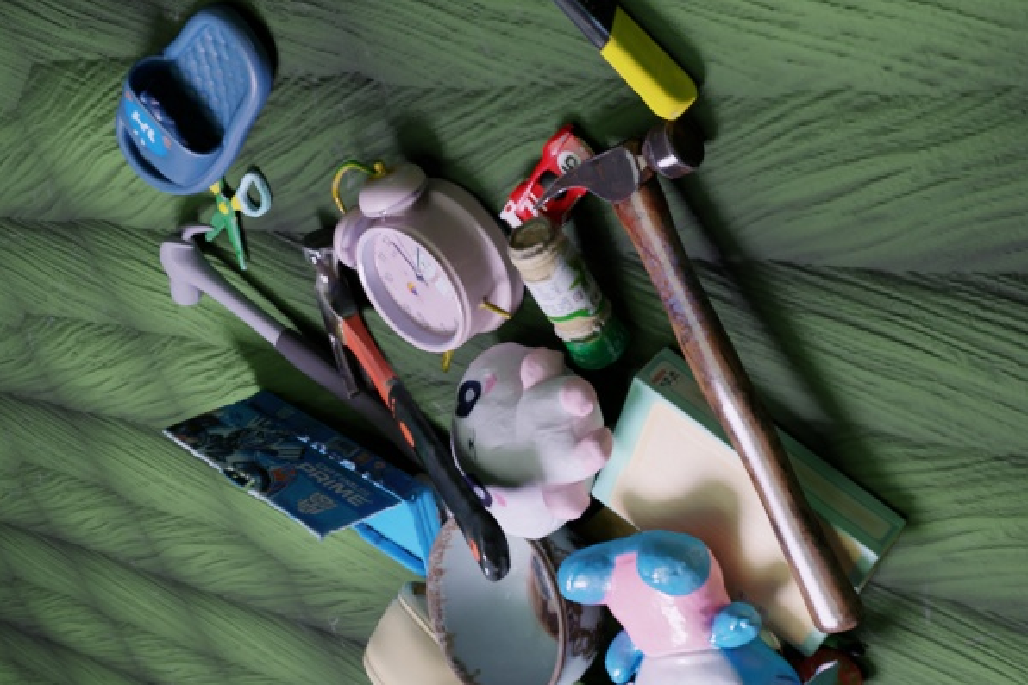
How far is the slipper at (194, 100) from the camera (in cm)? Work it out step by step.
Edges: (240, 10), (148, 184)
Real size parallel to the image plane ~ 14.7 cm
Apparent size = sqrt((240 - 148)**2 + (184 - 10)**2) = 197 px
Focal length ~ 1580 px
Depth = focal length * real size / apparent size = 1580 * 14.7 / 197 = 117.9 cm
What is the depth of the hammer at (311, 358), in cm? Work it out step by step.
Edges: (164, 272), (427, 447)
Real size parallel to the image plane ~ 26.3 cm
Apparent size = sqrt((427 - 164)**2 + (447 - 272)**2) = 316 px
Depth = focal length * real size / apparent size = 1580 * 26.3 / 316 = 131.5 cm
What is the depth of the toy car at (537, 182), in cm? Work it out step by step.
Edges: (579, 134), (511, 230)
Real size parallel to the image plane ~ 7.4 cm
Apparent size = sqrt((579 - 511)**2 + (230 - 134)**2) = 118 px
Depth = focal length * real size / apparent size = 1580 * 7.4 / 118 = 99.1 cm
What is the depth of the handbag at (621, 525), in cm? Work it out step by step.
Edges: (554, 539), (785, 641)
Real size parallel to the image plane ~ 18.7 cm
Apparent size = sqrt((785 - 554)**2 + (641 - 539)**2) = 253 px
Depth = focal length * real size / apparent size = 1580 * 18.7 / 253 = 116.8 cm
